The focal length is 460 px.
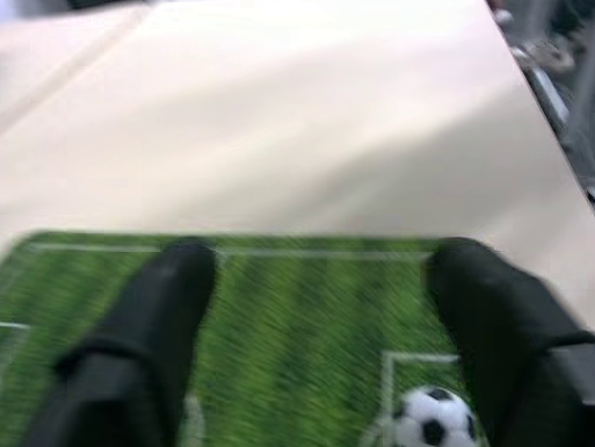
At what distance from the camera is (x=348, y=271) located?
20.6 centimetres

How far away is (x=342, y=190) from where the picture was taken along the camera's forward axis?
0.259 meters

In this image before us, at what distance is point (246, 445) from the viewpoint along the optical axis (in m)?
0.148

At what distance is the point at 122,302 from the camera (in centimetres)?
7.6

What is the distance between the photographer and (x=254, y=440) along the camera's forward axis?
0.149 m

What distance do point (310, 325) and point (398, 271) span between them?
4.7 cm

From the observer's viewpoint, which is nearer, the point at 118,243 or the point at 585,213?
the point at 585,213

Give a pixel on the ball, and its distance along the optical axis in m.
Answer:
[435,427], 0.134 m

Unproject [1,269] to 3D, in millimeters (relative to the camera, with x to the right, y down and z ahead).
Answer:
(-163, 26, 247)

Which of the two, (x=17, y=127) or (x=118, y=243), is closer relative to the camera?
(x=118, y=243)

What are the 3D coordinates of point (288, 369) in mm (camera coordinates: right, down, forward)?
(-3, 54, 169)

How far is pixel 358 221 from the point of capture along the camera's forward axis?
0.770ft

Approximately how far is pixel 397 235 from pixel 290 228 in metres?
0.055

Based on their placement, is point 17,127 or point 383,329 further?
point 17,127

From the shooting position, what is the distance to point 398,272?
0.201 meters

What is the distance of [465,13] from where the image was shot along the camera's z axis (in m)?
0.456

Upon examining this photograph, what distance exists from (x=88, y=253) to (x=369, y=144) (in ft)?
0.591

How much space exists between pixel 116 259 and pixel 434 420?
17.7 cm
